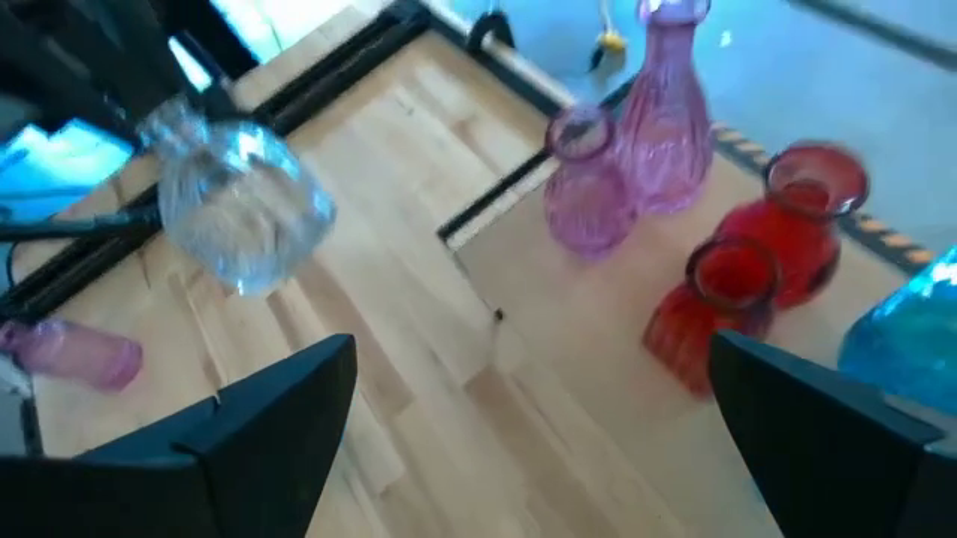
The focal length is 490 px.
With columns numbered from the left edge, is the column shift that would bring the red vase at (x=722, y=299) to the centre positive or negative?
Negative

Sweeping your gaze down the frame from its upper edge, which would you notice first, the pink vase at (x=666, y=124) or the red vase at (x=722, y=299)?
The pink vase

